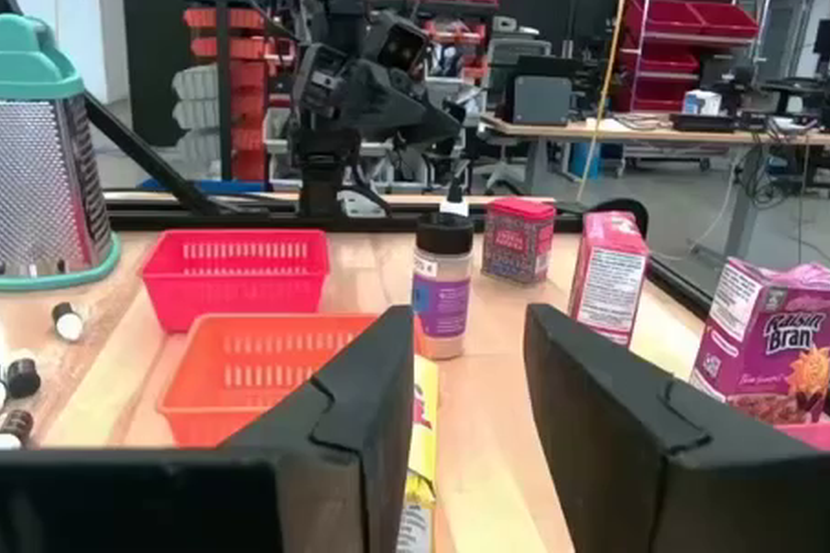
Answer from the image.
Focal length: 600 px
In the wrist camera view, aligning the jaws with the orange bin at pixel <253, 354> takes a move of 12 centimetres left and 17 centimetres down.
The forward distance from the fingertips along the gripper's axis to the orange bin at pixel <253, 354> is 26 centimetres.
